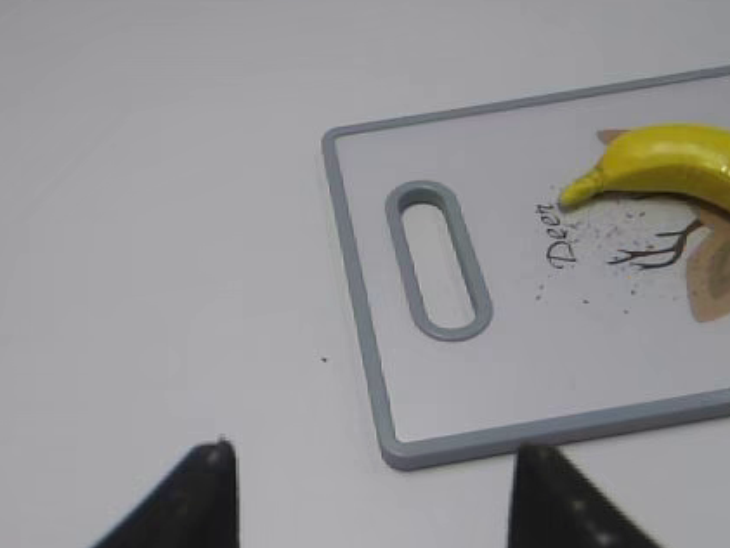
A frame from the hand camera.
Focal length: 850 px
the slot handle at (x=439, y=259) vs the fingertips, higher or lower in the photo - higher
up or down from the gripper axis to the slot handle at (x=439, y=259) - down
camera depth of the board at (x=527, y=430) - 14.8 inches
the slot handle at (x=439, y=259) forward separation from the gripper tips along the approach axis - 12.8 inches
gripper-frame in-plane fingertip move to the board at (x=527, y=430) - right: 2.8 inches, down: 4.8 inches
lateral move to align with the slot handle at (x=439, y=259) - right: 1.6 inches
